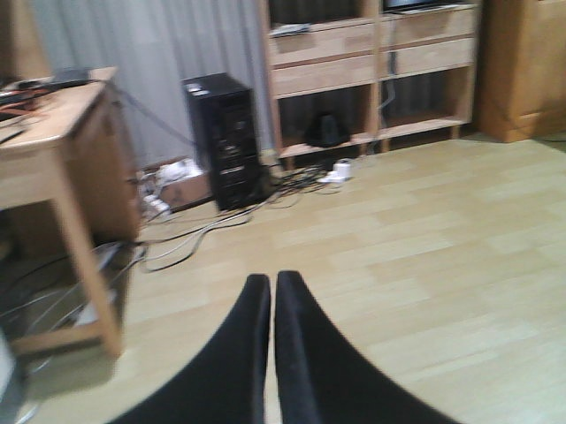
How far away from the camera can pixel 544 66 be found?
2.373 metres

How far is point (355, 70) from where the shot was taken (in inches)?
92.01

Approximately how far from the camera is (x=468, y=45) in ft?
7.898

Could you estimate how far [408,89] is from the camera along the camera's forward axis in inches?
111.59

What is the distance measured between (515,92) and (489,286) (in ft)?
4.615

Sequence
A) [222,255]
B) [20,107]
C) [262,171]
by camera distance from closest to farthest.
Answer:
[20,107]
[222,255]
[262,171]

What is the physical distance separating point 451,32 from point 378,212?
44.29 inches

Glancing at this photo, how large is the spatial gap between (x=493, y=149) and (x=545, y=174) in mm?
374

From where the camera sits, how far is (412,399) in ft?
0.220

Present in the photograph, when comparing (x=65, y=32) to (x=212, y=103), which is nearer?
(x=212, y=103)

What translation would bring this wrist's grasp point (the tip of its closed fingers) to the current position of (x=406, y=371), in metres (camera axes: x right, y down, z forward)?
(0.363, 0.451, 1.079)

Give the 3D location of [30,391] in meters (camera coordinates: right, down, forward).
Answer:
(-0.652, 0.532, 1.191)

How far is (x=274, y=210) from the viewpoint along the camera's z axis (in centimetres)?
194.2

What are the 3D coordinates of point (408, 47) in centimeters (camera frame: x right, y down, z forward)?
(72.2, -78.6, 234.4)

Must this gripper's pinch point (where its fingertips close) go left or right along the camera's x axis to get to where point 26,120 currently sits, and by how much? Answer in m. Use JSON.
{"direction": "left", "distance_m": 0.616}

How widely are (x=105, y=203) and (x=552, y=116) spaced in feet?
7.998

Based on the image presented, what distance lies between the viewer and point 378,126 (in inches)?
99.87

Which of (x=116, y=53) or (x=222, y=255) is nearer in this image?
(x=222, y=255)

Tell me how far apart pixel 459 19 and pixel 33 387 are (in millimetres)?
2470

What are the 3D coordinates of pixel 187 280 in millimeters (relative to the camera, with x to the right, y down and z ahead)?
(-300, 306, 1558)

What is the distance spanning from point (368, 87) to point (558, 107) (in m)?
1.091

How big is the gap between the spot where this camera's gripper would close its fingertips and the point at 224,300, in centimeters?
135.7

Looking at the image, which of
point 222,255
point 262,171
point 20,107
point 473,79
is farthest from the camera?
point 473,79

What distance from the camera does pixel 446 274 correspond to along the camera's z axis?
154.7cm

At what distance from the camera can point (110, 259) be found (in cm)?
170.2

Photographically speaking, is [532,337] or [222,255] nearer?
[532,337]

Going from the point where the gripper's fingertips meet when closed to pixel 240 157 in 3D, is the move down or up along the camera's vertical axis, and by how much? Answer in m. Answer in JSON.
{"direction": "up", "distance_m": 0.190}
